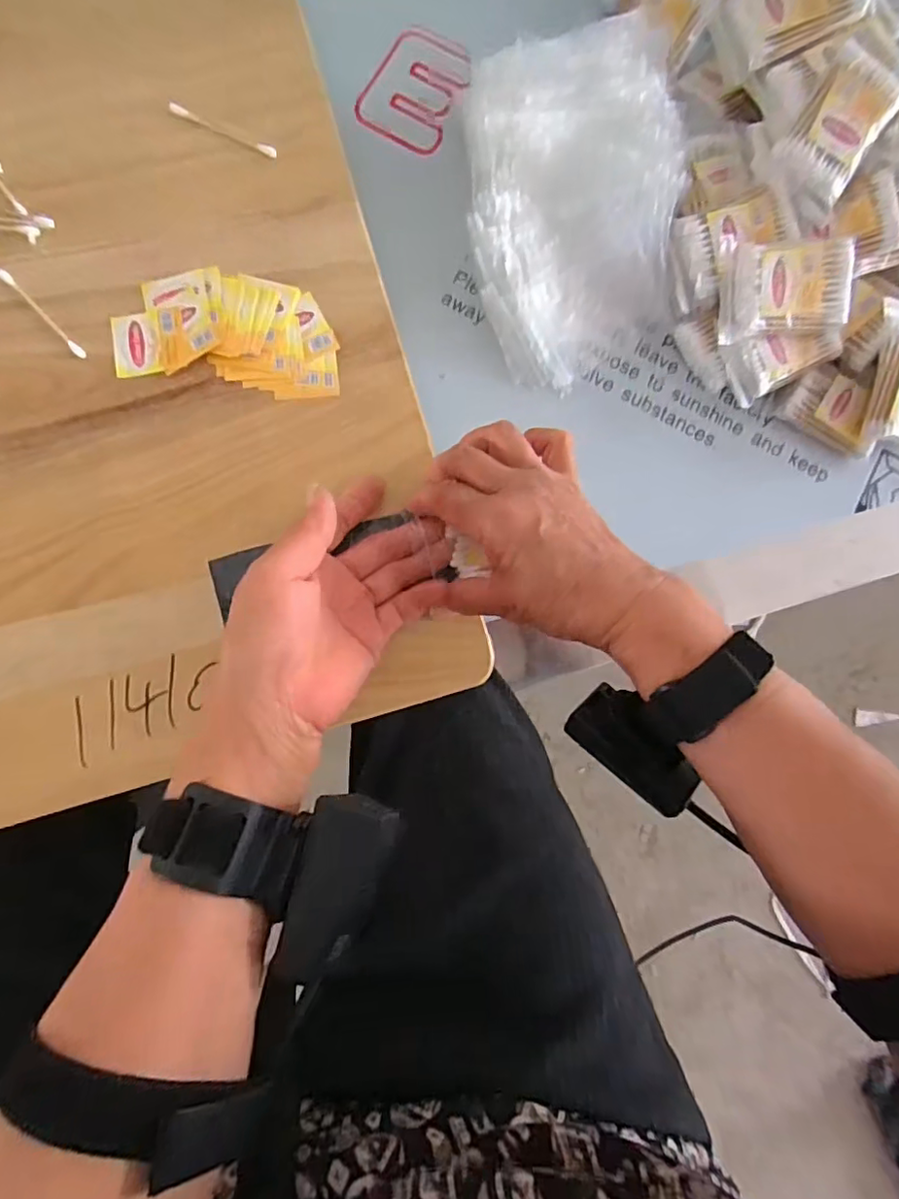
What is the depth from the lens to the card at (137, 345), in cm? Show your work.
Edge pixels: (131, 314), (141, 377)
Real size across the view ≈ 3.8 cm
Size in the image = √((141 - 131)² + (377 - 314)²) = 64 px
Focal length ≈ 580 px
Depth = focal length × real size / size in the image = 580 × 3.8 / 64 = 34.4 cm
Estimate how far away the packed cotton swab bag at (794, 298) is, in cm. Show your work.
Edge pixels: (720, 294), (850, 293)
Real size across the view ≈ 8.8 cm
Size in the image = √((850 - 720)² + (294 - 293)²) = 130 px
Depth = focal length × real size / size in the image = 580 × 8.8 / 130 = 39.3 cm
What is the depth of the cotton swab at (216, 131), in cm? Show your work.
Edge pixels: (167, 107), (278, 156)
Real size across the view ≈ 7.6 cm
Size in the image = √((278 - 167)² + (156 - 107)²) = 121 px
Depth = focal length × real size / size in the image = 580 × 7.6 / 121 = 36.4 cm
